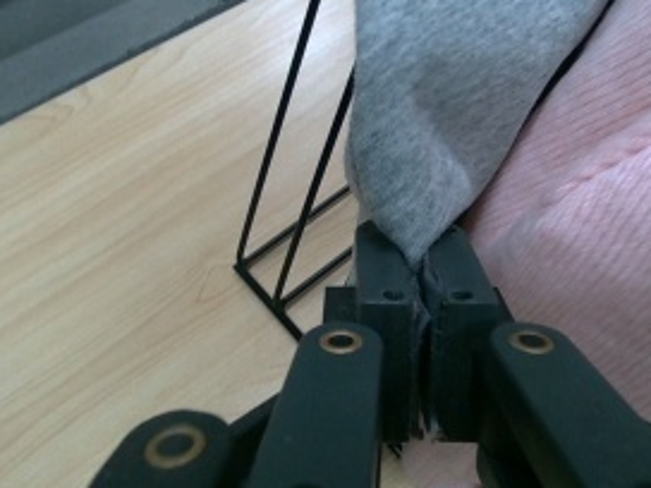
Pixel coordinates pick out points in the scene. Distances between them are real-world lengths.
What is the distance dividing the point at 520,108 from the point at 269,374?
174 millimetres

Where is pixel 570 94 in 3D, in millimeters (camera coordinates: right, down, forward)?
(49, -30, 100)

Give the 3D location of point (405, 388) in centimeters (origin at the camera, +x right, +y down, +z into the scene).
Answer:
(1.2, 2.2, 7.9)

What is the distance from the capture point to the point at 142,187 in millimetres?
296

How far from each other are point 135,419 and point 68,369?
4.2cm

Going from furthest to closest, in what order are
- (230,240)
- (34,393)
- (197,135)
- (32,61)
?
(32,61), (197,135), (230,240), (34,393)

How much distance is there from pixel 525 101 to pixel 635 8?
29 millimetres

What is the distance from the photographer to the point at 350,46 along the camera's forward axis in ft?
1.158

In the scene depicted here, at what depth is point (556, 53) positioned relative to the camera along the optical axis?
0.297 feet

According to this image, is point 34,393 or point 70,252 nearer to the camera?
point 34,393

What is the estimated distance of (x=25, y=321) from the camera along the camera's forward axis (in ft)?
0.841

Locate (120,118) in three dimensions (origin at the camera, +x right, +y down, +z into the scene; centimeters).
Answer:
(-12.7, -7.8, 32.7)

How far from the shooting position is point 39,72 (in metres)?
1.259

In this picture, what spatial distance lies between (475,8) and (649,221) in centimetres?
4.7

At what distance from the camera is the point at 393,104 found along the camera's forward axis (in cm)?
8.7

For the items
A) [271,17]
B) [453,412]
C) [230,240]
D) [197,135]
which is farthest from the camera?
[271,17]

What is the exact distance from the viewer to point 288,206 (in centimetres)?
28.2

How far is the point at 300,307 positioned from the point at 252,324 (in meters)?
0.024

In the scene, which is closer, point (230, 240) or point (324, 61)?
point (230, 240)

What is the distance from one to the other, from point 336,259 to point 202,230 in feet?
0.242

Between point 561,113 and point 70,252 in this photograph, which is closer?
point 561,113

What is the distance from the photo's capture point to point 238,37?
1.196ft

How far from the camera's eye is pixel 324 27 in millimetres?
366
